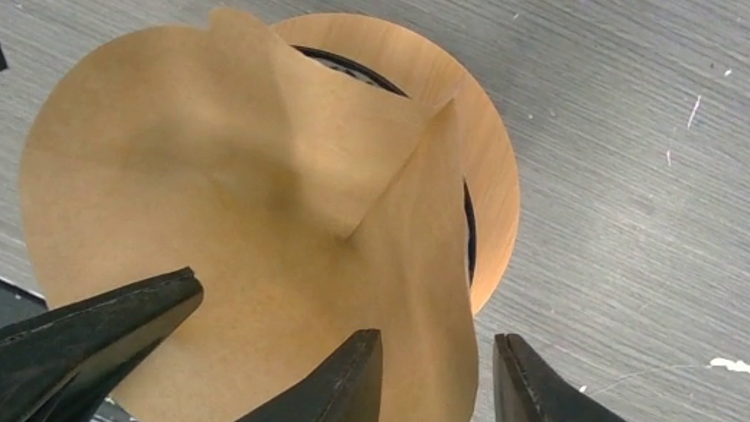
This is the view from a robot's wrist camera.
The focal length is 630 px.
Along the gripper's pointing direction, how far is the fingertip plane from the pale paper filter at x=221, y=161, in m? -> The pale paper filter at x=221, y=161: 0.05 m.
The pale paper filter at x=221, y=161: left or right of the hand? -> Left.
